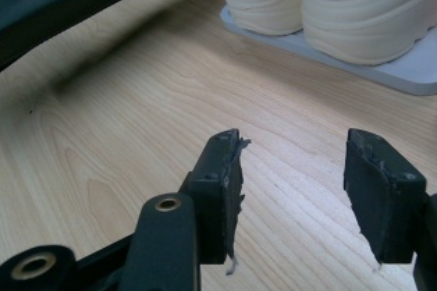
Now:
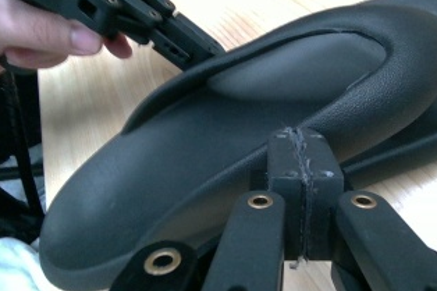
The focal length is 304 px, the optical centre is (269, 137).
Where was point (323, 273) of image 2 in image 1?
hidden
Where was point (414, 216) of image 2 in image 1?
hidden
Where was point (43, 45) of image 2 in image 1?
out of view
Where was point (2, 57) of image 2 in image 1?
out of view
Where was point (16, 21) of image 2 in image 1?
out of view
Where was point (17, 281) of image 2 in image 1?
out of view
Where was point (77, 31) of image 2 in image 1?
out of view
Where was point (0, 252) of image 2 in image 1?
out of view
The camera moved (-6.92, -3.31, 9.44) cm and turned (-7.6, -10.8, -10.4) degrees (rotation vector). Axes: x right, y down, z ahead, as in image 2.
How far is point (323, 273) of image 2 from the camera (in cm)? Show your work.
Match in image 1: hidden, so can't triangulate
Estimated depth ≈ 13.4 cm
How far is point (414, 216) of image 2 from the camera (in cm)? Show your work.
Match in image 1: hidden, so can't triangulate
Estimated depth ≈ 13.3 cm
